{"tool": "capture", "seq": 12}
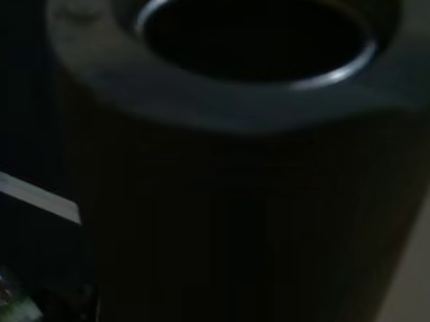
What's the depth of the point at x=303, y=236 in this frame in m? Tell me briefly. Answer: Close to 0.044 m.
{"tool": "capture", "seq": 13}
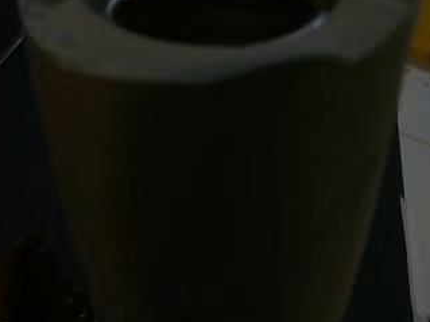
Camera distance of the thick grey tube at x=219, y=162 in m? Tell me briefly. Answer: It's roughly 0.042 m from the lens.
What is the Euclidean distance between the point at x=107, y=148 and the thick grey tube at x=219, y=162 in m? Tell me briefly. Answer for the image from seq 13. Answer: Just about 0.009 m.
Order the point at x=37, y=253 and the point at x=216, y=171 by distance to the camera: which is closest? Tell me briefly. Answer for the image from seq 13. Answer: Going with the point at x=216, y=171.
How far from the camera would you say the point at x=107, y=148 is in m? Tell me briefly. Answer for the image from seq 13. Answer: Maybe 0.043 m.
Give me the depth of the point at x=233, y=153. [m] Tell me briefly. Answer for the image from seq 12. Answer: About 0.039 m.
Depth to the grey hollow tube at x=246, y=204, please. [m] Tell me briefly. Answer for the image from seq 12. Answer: Roughly 0.042 m from the viewpoint.
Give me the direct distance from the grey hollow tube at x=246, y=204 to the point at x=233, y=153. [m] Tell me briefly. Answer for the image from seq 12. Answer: About 0.005 m, straight-line.
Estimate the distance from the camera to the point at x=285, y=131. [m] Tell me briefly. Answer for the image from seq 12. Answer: The depth is 0.039 m.
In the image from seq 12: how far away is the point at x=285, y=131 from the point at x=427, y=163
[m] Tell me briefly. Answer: Around 0.016 m, point to point.
